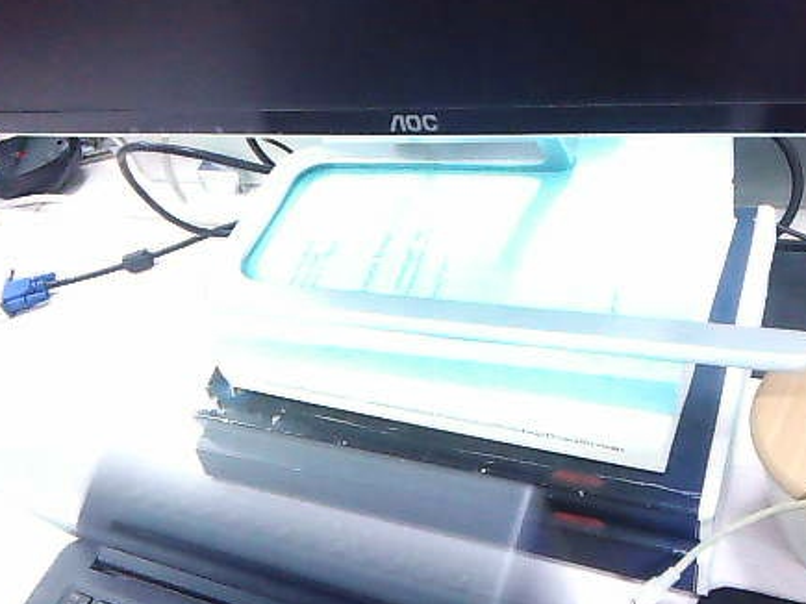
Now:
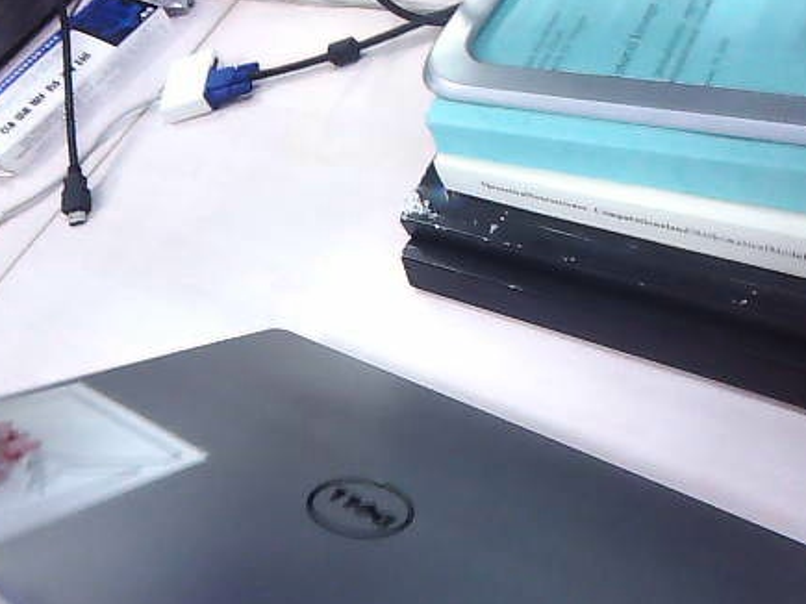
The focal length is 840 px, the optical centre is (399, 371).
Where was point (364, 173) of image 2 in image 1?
[160, 371]
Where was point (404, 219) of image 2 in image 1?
[197, 416]
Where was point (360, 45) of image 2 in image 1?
[153, 255]
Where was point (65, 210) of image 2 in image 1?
out of view
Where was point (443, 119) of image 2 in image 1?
[224, 329]
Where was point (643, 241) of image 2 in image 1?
[396, 423]
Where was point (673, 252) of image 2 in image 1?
[426, 431]
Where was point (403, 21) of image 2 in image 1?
[189, 234]
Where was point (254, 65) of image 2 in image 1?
[51, 275]
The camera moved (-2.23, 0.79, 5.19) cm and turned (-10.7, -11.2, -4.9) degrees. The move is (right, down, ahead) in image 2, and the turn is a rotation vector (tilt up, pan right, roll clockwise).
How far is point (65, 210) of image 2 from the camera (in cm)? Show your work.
Match in image 1: out of view, so can't triangulate
Estimated depth ≈ 62.6 cm
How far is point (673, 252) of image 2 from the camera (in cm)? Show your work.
Match in image 1: (426, 431)
Lens distortion: small
Corrected for the turn = (426, 431) rotated by (10.7, 11.2, 4.9) degrees = (596, 282)
Disparity in x = 596 - 673 = -77 px
Pixels from centre = 596 - 399 = 197 px
Depth = (focal length × move right - pixels from centre × move ahead) / disparity = (840 × (-2.23) - 197 × 5.19) / (-77) = (-1873.2 - 1022.43) / (-77) = -2895.63 / (-77) = 37.6 cm
